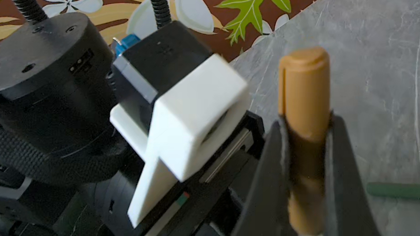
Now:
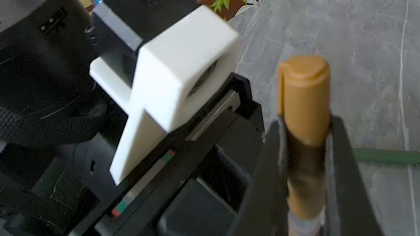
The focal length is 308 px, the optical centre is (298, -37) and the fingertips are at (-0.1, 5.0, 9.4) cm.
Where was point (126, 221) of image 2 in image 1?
out of view
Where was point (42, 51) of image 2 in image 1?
[70, 91]
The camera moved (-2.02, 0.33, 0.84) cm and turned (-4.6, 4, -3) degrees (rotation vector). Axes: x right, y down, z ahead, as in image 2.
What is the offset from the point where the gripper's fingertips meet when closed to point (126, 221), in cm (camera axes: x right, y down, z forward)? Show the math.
Same point in image 1: out of view, so can't triangulate
Estimated depth ≈ 12.5 cm
Right of the camera ≈ -7.0 cm
Down from the camera ≈ 9.8 cm
From the fingertips = (right, down, depth) - fingertips = (-7.0, 9.8, 12.5) - (-0.1, 5.0, 9.4) = (-6.9, 4.8, 3.1) cm
Would the fingertips close on that exact spot? no
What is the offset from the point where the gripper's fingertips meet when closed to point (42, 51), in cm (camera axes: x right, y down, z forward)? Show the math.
Same point in image 1: (70, 91)
Lens distortion: small
Corrected for the turn = (70, 91) rotated by (4.6, -4, 3) degrees = (36, 56)
Disparity in x = 36 - 42 = -6 px, too small to triangulate
Estimated depth ≈ 15.0 cm
Right of the camera ≈ -12.5 cm
Down from the camera ≈ 4.0 cm
From the fingertips = (right, down, depth) - fingertips = (-12.5, 4.0, 15.0) - (-0.1, 5.0, 9.4) = (-12.4, -1.0, 5.6) cm
Would the fingertips close on that exact spot? no
